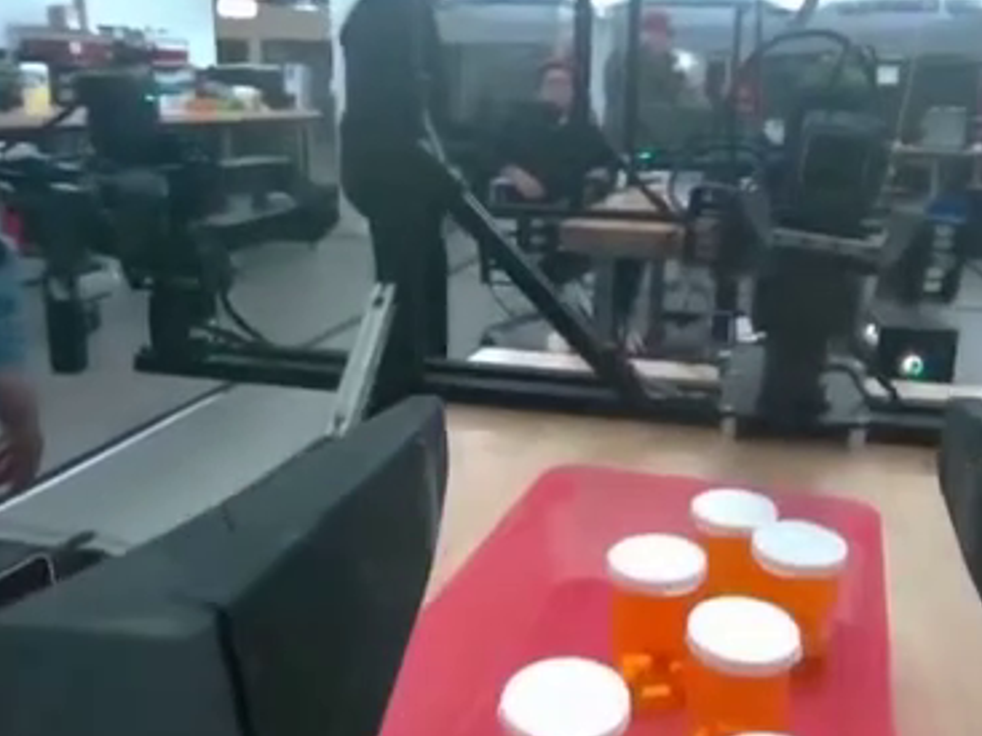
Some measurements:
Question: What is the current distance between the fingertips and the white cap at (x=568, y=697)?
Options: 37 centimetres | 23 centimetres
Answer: 23 centimetres

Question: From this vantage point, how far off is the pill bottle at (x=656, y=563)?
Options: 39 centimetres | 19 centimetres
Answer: 39 centimetres

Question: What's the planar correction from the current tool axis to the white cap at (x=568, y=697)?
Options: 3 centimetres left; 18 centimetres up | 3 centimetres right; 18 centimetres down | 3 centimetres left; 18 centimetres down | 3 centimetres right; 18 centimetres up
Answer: 3 centimetres left; 18 centimetres down

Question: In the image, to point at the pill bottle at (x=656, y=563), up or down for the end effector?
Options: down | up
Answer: down

